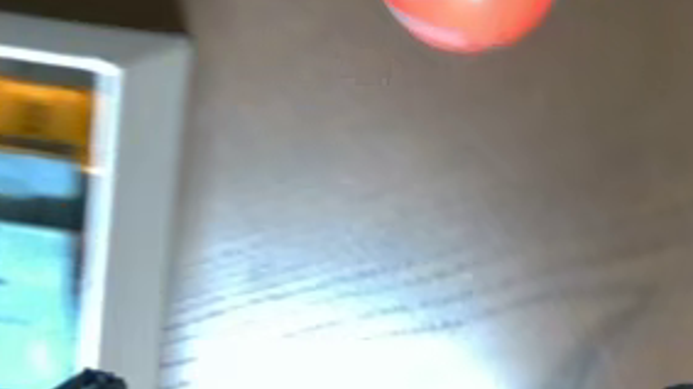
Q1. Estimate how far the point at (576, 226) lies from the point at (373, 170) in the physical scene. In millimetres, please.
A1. 78 millimeters

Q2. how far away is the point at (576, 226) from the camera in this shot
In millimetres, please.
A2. 291 millimeters

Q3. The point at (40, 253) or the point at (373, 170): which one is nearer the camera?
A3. The point at (40, 253)

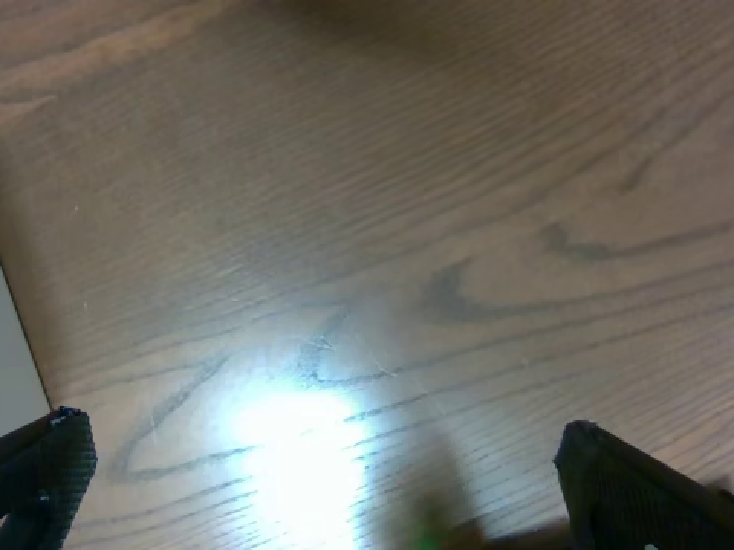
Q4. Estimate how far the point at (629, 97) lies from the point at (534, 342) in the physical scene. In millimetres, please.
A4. 153 millimeters

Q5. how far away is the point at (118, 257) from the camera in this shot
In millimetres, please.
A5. 286 millimeters

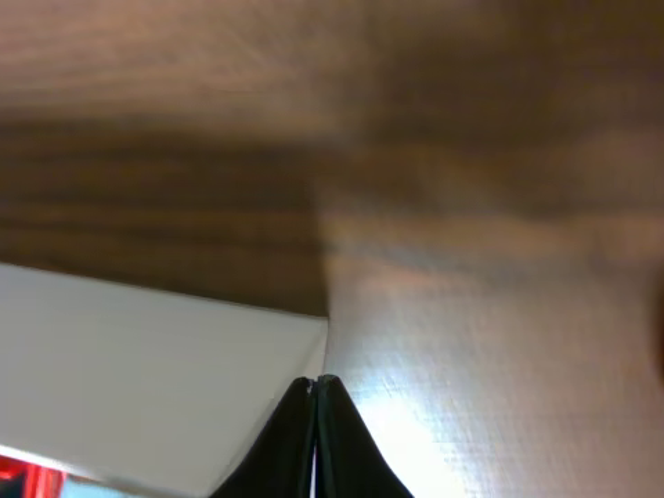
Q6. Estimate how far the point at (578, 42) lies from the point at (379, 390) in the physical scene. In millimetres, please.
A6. 134 millimeters

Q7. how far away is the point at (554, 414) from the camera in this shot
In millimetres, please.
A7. 156 millimeters

